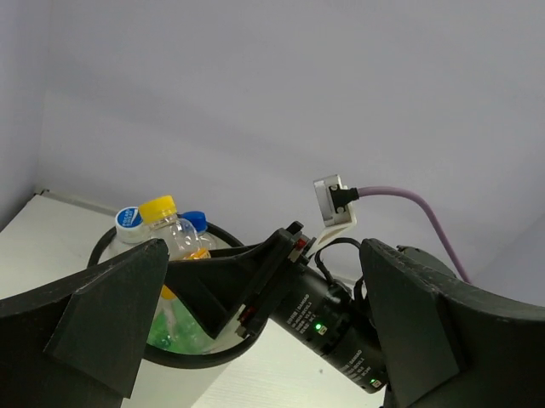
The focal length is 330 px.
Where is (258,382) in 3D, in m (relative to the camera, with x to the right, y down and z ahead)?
(-0.028, 0.296, 0.564)

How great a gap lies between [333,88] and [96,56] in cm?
43.7

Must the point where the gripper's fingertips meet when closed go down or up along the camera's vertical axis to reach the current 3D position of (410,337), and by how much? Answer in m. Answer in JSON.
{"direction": "down", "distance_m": 0.020}

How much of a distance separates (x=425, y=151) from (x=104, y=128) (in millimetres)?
688

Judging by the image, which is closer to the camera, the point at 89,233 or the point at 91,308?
the point at 91,308

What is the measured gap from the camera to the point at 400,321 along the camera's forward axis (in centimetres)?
10.2

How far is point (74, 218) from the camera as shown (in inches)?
26.38

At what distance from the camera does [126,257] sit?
116mm

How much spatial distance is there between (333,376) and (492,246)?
63.6 cm

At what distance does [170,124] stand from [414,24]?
0.497m

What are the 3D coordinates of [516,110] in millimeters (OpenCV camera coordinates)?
(528, -214, 720)

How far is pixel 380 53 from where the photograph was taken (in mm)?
627

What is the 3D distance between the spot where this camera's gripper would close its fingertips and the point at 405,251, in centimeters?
14.2

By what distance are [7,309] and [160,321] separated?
26.0 centimetres

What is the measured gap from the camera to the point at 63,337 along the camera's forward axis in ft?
0.249

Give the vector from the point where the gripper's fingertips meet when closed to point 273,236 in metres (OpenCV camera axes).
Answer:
(0.005, 0.005, 0.105)

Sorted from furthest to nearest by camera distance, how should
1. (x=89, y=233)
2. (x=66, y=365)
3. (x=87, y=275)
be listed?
(x=89, y=233) > (x=87, y=275) > (x=66, y=365)

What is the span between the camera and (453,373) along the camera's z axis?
0.072 m

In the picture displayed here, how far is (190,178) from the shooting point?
0.735 m

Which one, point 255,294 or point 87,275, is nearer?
point 87,275

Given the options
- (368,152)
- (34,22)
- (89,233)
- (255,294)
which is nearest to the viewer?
(255,294)

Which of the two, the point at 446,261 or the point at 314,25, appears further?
the point at 446,261

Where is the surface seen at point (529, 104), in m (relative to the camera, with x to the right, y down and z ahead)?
(0.552, -0.226, 0.715)

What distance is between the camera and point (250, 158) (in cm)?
72.3

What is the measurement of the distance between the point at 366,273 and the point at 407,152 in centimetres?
68.4

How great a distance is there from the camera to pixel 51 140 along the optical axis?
2.148 feet

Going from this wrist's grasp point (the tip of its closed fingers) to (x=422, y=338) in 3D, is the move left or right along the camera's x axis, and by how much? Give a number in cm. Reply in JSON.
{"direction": "right", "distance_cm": 4.5}
